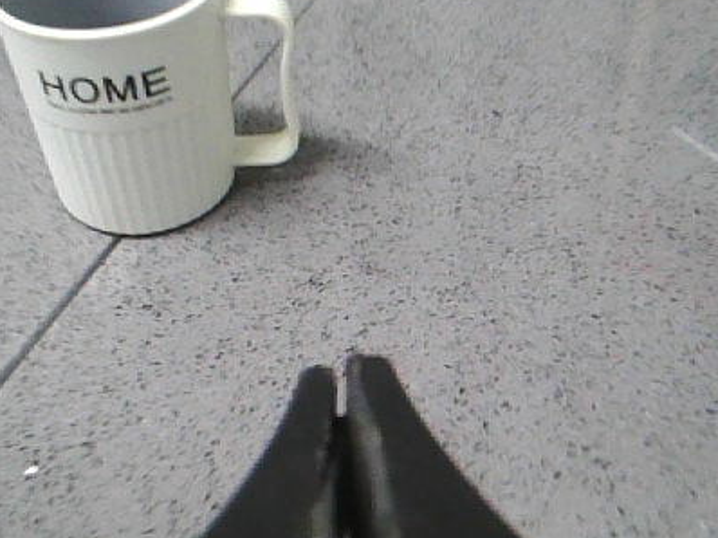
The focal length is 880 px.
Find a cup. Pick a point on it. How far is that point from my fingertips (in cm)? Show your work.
Where the fingertips would meet: at (355, 430), depth: about 11.7 cm
Cup: at (112, 11), depth: about 34.9 cm
Ahead = object depth - fingertip depth = 34.9 - 11.7 = 23.2 cm
Right of the fingertips: about -9.4 cm
Down from the fingertips: about -10.2 cm
Straight-line distance = sqrt(ahead^2 + right^2 + down^2) = sqrt(23.2^2 + (-9.4)^2 + (-10.2)^2) = 27.0 cm
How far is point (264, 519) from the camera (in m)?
0.078
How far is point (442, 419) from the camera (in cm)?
28.1
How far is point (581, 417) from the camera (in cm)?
28.0
